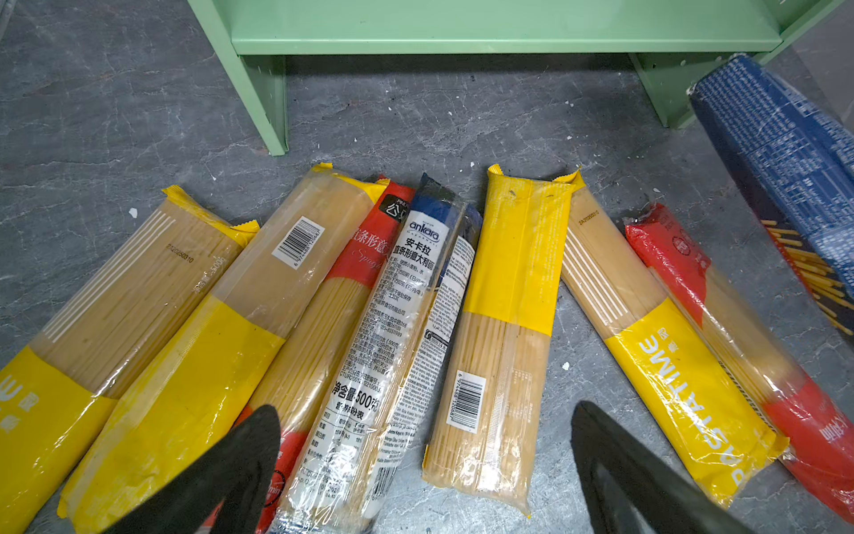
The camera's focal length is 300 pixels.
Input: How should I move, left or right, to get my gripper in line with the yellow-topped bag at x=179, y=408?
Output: left
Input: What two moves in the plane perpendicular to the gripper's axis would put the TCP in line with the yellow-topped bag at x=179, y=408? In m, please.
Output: left: 0.167 m, down: 0.093 m
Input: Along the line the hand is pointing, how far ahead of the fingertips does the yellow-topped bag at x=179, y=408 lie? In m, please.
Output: 0.078 m
